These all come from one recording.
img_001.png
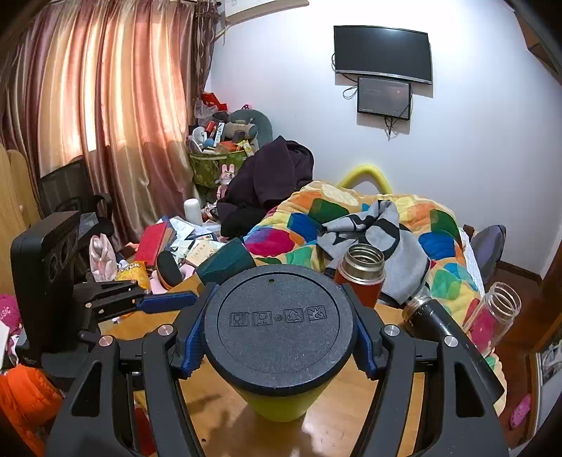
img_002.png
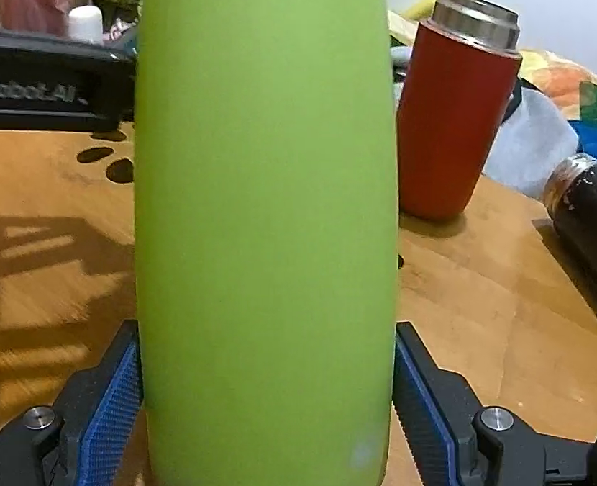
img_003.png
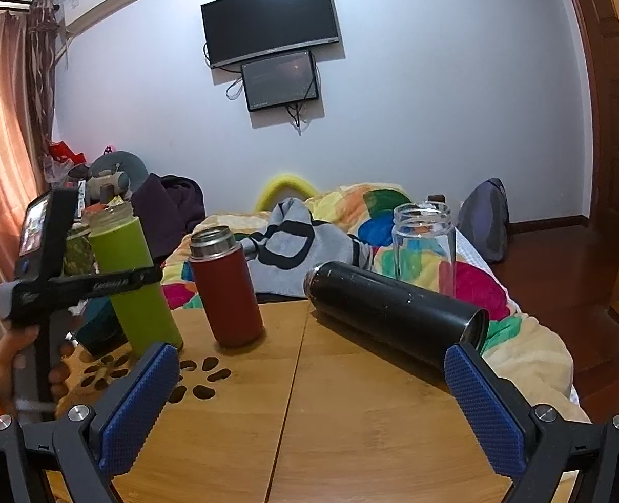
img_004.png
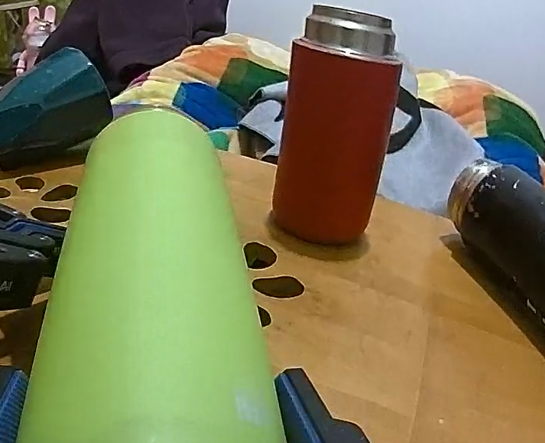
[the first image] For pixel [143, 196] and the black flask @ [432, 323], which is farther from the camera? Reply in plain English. Pixel [143, 196], by depth.
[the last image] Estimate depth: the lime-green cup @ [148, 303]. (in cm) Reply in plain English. Its depth is about 10 centimetres.
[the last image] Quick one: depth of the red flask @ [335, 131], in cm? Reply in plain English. Its depth is about 24 centimetres.
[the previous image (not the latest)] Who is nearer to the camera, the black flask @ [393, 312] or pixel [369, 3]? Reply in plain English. Looks like the black flask @ [393, 312].
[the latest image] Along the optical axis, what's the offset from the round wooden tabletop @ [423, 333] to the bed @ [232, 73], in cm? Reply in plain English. Close to 61 centimetres.
